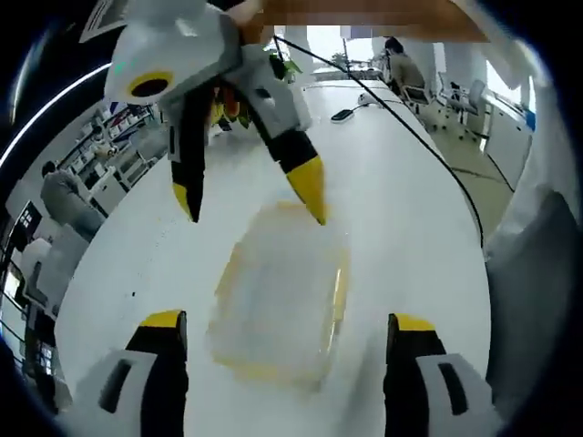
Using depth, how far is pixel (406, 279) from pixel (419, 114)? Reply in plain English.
About 3366 millimeters apart.
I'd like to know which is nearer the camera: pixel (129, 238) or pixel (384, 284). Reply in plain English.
Pixel (384, 284) is closer.
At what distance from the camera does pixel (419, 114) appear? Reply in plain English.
It's 2196 millimeters away.
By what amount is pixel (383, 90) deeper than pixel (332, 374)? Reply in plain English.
Around 717 millimeters, I think.
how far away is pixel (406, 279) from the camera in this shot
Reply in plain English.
It's roughly 207 millimeters from the lens.
